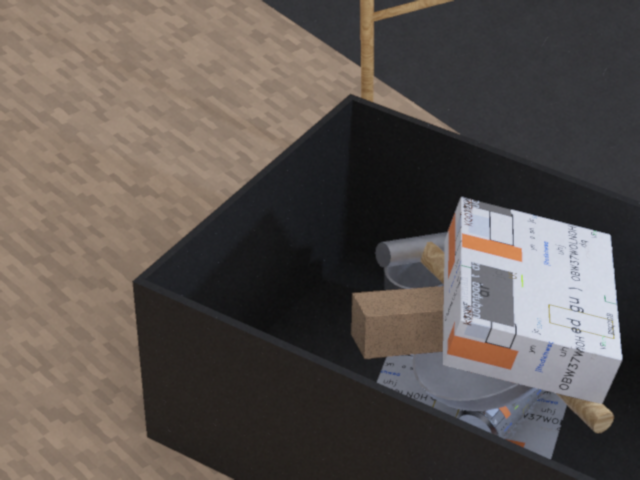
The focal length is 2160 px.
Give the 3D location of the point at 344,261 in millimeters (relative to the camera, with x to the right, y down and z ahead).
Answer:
(29, 26, 2567)

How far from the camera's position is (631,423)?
7.680ft

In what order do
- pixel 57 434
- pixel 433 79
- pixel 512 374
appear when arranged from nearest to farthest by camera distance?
pixel 512 374
pixel 57 434
pixel 433 79

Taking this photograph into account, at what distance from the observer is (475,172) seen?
7.870 ft

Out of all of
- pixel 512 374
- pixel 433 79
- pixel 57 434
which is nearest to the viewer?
pixel 512 374

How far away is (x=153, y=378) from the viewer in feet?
7.464

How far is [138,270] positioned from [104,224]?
10.1 centimetres

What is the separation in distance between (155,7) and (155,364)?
0.887 metres

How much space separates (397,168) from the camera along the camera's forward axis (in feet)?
8.096

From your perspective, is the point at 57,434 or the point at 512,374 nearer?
the point at 512,374

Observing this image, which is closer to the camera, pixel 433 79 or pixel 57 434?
pixel 57 434

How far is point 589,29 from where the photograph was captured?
4.089 meters

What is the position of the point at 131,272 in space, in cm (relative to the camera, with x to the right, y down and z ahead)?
(-22.4, 3.9, 256.3)

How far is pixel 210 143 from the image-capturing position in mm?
2764

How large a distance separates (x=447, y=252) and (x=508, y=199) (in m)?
0.164

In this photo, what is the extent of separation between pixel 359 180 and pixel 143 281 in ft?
1.315

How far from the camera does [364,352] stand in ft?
7.280

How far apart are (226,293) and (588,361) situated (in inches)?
17.53

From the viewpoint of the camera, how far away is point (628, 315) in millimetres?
2380

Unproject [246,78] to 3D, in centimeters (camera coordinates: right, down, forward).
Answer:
(-9.8, -21.5, 287.7)

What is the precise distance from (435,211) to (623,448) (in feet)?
1.171

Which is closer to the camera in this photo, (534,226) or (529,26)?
(534,226)

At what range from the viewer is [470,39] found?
4.070 m
